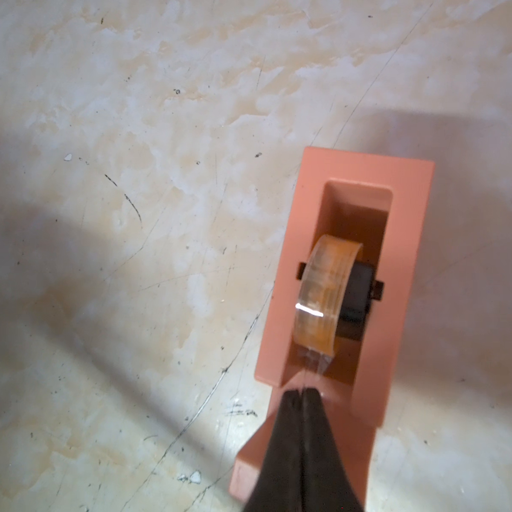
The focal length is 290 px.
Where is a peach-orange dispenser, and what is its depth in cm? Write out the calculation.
Location: (339, 299)
Opposite edges: (267, 316), (398, 345)
Size in pixels = √((398 − 267)² + (345 − 316)²) = 134 px
True size ≈ 4.4 cm
Distance = focal length × true size ÷ size in pixels = 290 × 4.4 ÷ 134 = 9.5 cm
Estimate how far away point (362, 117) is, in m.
0.159
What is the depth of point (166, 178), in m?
0.191
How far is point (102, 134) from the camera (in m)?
0.212
